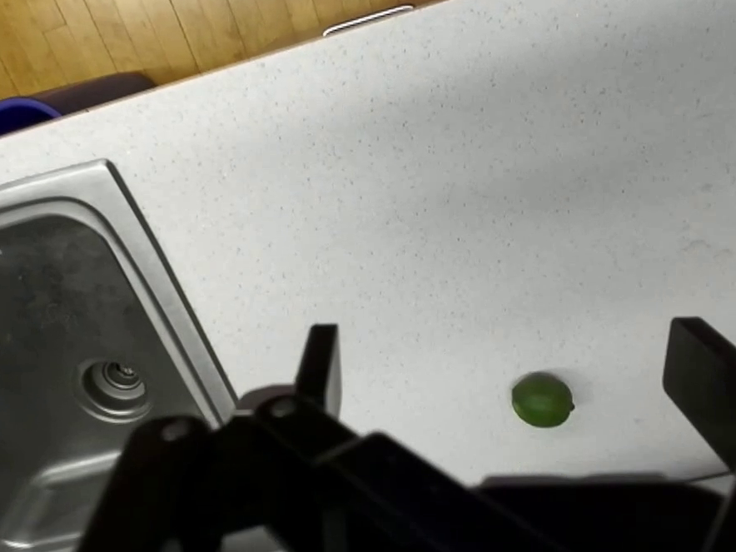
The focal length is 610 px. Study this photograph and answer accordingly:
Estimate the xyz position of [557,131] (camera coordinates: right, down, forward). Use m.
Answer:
(0.176, -0.134, 0.557)

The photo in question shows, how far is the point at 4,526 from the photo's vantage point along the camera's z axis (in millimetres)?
849

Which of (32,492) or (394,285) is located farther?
(32,492)

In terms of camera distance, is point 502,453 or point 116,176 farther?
point 502,453

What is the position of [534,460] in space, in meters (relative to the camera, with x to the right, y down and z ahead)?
(0.207, 0.228, 0.745)

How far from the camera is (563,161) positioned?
570 mm

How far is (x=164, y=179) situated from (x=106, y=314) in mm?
303

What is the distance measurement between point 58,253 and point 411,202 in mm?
462

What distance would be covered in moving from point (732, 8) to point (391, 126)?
1.002 ft

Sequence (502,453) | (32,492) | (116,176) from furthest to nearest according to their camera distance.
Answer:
(32,492) > (502,453) > (116,176)

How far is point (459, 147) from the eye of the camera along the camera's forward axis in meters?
0.57

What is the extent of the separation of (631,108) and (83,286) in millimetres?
670

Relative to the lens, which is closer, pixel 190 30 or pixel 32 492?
pixel 32 492

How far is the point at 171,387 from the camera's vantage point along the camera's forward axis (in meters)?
0.86

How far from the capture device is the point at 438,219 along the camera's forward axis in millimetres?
599

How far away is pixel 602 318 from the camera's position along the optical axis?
2.129 ft

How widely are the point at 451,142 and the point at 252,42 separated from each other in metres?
1.01

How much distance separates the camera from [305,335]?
66.3 cm

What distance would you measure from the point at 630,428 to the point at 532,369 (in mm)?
156

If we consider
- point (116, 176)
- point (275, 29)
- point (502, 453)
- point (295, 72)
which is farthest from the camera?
point (275, 29)

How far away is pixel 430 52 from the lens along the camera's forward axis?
0.53 meters

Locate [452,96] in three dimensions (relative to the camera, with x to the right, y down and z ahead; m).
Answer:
(0.076, -0.161, 0.545)

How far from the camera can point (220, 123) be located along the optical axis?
559 millimetres
